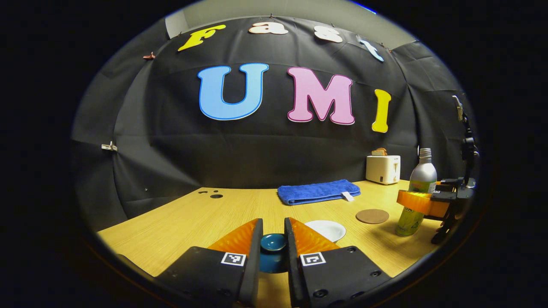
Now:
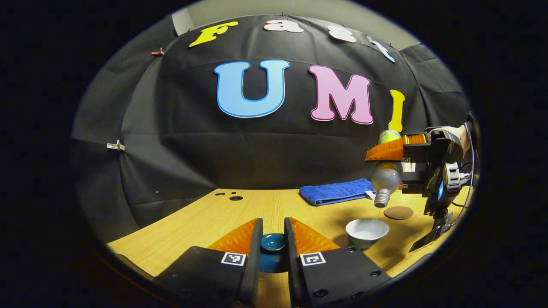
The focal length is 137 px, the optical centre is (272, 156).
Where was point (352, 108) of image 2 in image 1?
[332, 108]
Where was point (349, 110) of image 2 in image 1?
[328, 111]
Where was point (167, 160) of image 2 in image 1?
[155, 160]
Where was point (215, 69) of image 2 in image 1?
[199, 74]
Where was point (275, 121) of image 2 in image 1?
[253, 123]
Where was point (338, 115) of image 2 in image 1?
[317, 116]
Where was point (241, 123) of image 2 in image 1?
[221, 125]
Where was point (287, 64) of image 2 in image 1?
[267, 67]
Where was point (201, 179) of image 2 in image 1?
[187, 178]
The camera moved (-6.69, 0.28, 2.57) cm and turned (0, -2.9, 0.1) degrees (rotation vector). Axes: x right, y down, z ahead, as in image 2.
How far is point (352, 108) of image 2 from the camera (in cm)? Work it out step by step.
Same point in image 1: (332, 108)
Lens distortion: too large to triangulate
Estimated depth ~ 53.9 cm
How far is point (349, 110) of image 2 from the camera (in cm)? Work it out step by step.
Same point in image 1: (328, 111)
Lens distortion: too large to triangulate
Estimated depth ~ 54.2 cm
